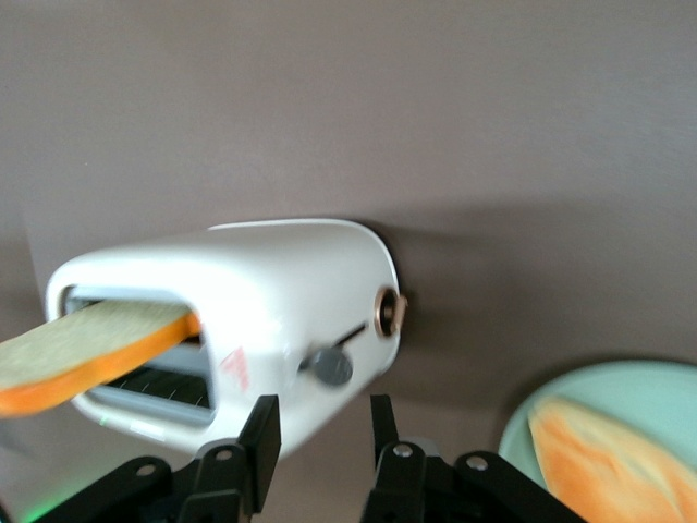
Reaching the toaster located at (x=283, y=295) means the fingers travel 2.8 cm left, 2.6 cm up and 7.3 cm forward.
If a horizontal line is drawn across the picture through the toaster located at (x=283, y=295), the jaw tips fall below it.
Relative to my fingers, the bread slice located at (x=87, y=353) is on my left.
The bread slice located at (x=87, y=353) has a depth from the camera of 22.2 cm.
